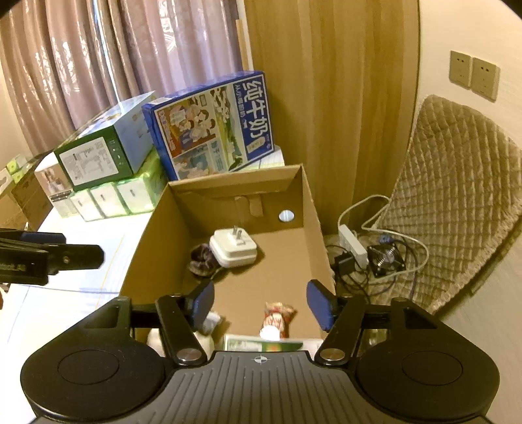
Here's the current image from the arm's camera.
(1) If the photo were rotated 180 degrees, which side would the white power strip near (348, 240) end up on, right or left?
Options: left | right
Solution: left
(2) Would pushing the white charger toward the white power strip send it rightward in this image?
Options: no | yes
Solution: yes
(3) If this scene were split into depth-ordered layers for compositing, would the layer for the white power strip sit above the layer for the white charger?
Options: no | yes
Solution: no
(4) A laser rangefinder at the camera fires one pulse that strikes both the white charger and the white power strip. Does the reflection off the white charger come back later?
Options: yes | no
Solution: no
